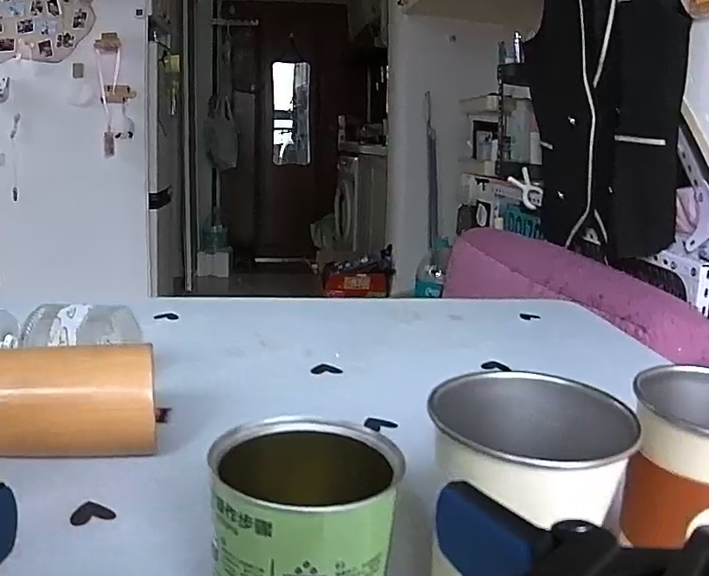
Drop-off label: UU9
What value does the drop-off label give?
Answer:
The drop-off label gives UU9.
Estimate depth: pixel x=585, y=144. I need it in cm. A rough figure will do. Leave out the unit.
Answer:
105
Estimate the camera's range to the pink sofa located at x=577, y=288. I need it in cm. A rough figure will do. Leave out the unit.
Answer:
93
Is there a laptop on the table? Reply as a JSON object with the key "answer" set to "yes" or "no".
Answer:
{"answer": "no"}
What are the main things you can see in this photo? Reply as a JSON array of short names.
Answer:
["green tin", "large cream cup", "cream and orange cup", "wooden cylinder", "clear container", "white table", "pink seat back", "black garment", "photo collage", "washing machine"]
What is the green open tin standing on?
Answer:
The green open tin is standing on the white table with black hearts.
